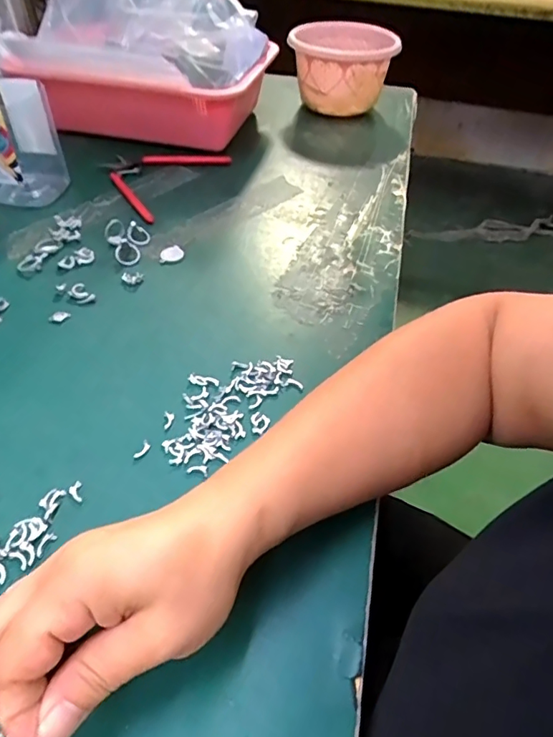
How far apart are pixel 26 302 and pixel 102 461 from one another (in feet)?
0.595

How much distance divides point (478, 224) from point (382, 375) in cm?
186.2

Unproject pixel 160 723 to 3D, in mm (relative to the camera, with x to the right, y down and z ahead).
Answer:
(-51, 156, 219)

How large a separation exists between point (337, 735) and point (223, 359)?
23.6 centimetres

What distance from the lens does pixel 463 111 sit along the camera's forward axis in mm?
2070

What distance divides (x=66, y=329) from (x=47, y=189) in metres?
0.232

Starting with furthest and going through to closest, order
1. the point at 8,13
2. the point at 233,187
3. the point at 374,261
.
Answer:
the point at 8,13, the point at 233,187, the point at 374,261

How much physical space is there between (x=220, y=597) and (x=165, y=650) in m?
0.027

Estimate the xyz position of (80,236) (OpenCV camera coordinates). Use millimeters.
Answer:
(-187, -126, 477)

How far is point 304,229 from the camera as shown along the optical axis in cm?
50.1

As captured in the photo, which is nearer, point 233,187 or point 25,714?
point 25,714

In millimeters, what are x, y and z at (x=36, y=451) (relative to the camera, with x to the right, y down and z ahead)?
(-151, 52, 314)

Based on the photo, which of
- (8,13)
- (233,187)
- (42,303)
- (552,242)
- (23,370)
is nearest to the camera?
(23,370)

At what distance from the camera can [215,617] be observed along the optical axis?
202 mm

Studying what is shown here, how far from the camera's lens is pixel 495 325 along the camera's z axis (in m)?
0.292

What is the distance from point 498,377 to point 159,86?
18.14 inches

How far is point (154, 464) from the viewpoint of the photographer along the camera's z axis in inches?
12.23

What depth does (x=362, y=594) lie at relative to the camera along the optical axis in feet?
0.856

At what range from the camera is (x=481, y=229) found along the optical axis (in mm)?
1897

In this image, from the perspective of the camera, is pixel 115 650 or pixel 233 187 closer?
pixel 115 650

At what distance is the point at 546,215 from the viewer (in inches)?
79.32

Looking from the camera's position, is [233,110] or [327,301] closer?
[327,301]

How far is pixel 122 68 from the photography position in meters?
0.527
